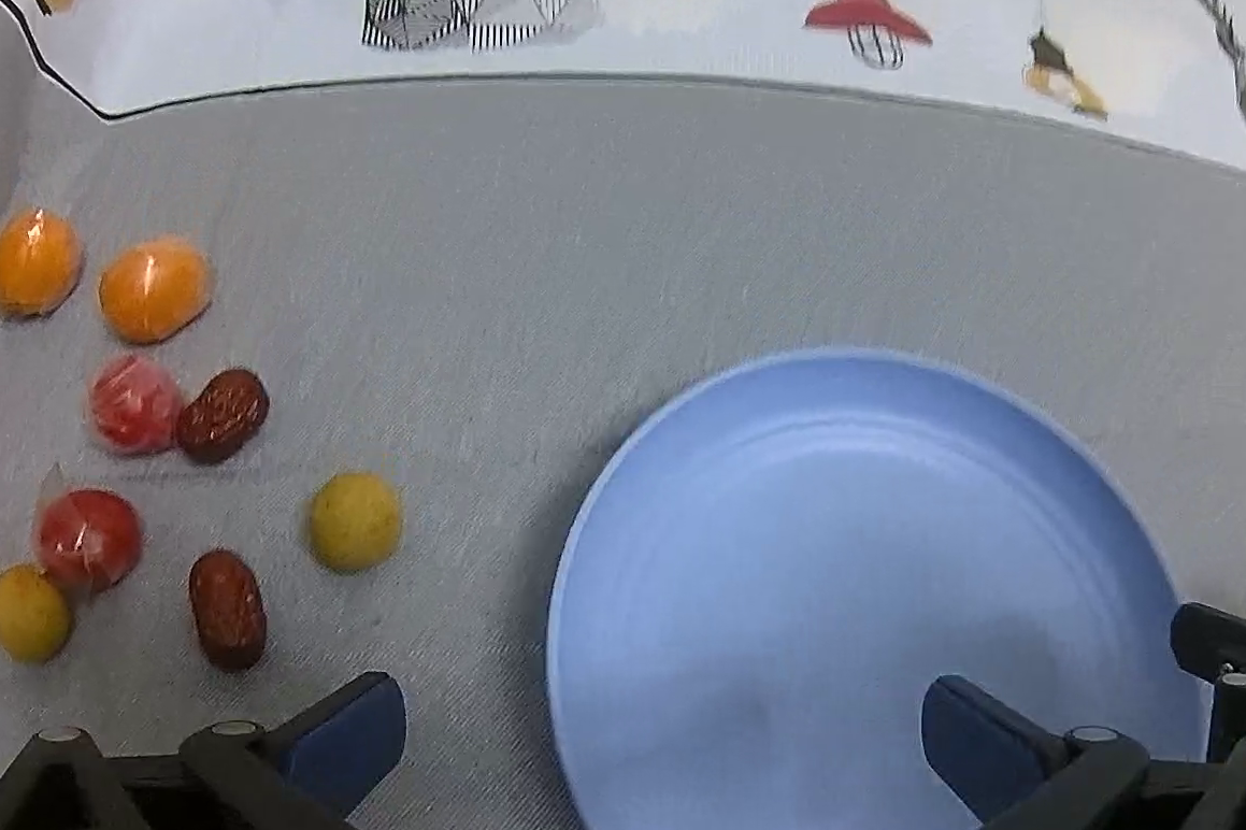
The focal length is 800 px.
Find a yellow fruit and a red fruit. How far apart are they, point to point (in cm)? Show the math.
Yellow fruit: pixel (355, 514), depth ≈ 20.3 cm
Red fruit: pixel (86, 533), depth ≈ 17.9 cm
Gap in the image plane ≈ 7.9 cm
Depth gap = 20.3 - 17.9 = 2.4 cm
Distance = sqrt(gap in the image plane^2 + depth gap^2) = sqrt(7.9^2 + 2.4^2) = 8.3 cm
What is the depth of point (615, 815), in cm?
18.3
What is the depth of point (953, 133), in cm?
36.7
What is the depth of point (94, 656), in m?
0.183
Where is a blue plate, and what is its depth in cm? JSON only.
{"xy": [820, 533], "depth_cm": 23.8}
